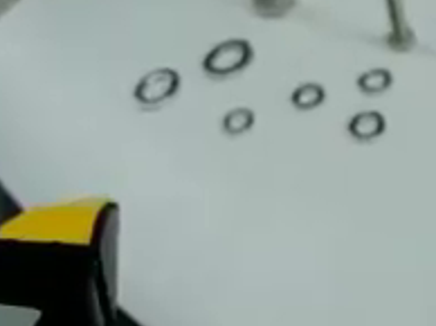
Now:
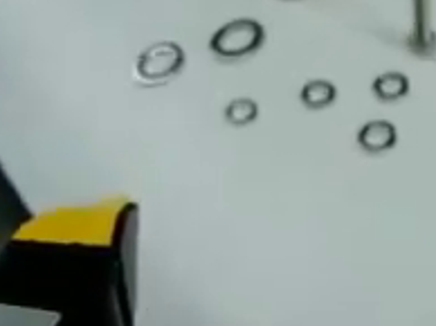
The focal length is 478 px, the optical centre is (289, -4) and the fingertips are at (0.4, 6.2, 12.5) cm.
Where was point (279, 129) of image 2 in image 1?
[274, 133]
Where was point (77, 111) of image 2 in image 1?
[81, 139]
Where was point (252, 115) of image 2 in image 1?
[248, 123]
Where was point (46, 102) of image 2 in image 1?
[50, 134]
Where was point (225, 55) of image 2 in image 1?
[217, 73]
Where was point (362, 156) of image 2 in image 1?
[353, 146]
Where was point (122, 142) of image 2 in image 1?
[127, 162]
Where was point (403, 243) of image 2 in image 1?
[401, 221]
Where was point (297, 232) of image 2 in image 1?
[300, 222]
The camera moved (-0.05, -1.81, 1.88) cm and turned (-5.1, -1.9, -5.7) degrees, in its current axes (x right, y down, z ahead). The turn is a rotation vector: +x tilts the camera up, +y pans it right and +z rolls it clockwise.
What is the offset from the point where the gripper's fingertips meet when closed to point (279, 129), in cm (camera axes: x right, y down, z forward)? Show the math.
Same point in image 1: (274, 133)
Lens distortion: small
Corrected for the turn = (274, 133) rotated by (5.1, 1.9, 5.7) degrees = (279, 87)
Disparity in y = 87 - 129 = -42 px
Pixels from centre = 87 - (-4) = 91 px
Depth = (focal length * move down - pixels from centre * move ahead) / disparity = (478 * (-1.81) - 91 * 1.88) / (-42) = (-865.18 - 171.08) / (-42) = -1036.26 / (-42) = 24.7 cm
Right of the camera ~ -0.5 cm
Down from the camera ~ 7.1 cm
Offset = (right, down, depth) - fingertips = (-0.5, 7.1, 24.7) - (0.4, 6.2, 12.5) = (-0.9, 0.9, 12.2) cm
If I closed now, would that point be between the fingertips? no
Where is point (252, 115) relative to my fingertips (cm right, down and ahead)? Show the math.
Same point in image 1: (248, 123)
Lens distortion: small
Corrected for the turn = (248, 123) rotated by (5.1, 1.9, 5.7) degrees = (254, 74)
Disparity in y = 74 - 115 = -41 px
Pixels from centre = 74 - (-4) = 78 px
Depth = (focal length * move down - pixels from centre * move ahead) / disparity = (478 * (-1.81) - 78 * 1.88) / (-41) = (-865.18 - 146.64) / (-41) = -1011.82 / (-41) = 24.7 cm
Right of the camera ~ -1.9 cm
Down from the camera ~ 6.3 cm
Offset = (right, down, depth) - fingertips = (-1.9, 6.3, 24.7) - (0.4, 6.2, 12.5) = (-2.3, 0.1, 12.2) cm
If I closed now, would that point be between the fingertips? no
